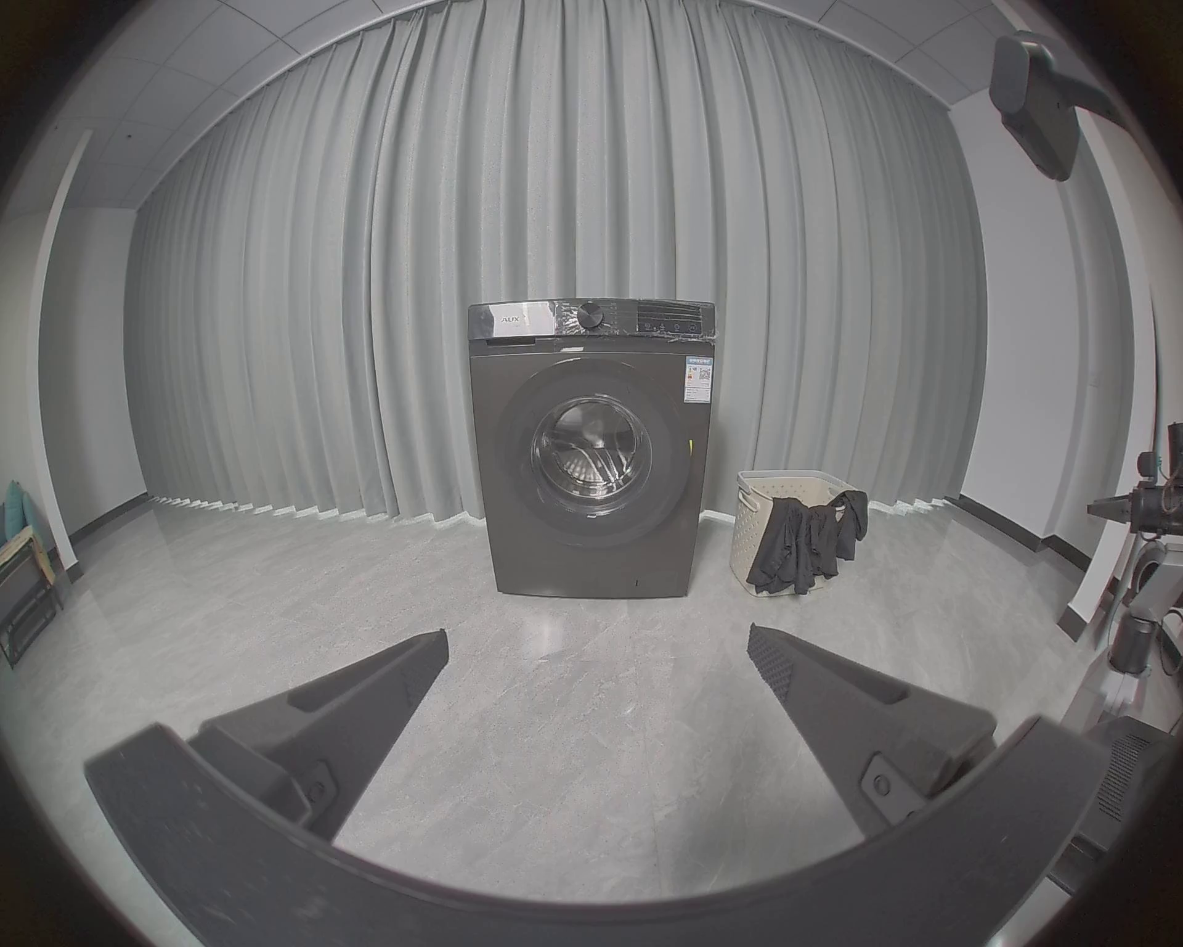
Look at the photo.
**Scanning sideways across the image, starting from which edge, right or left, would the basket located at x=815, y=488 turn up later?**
Left.

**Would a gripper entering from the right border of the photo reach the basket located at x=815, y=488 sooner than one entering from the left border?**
Yes.

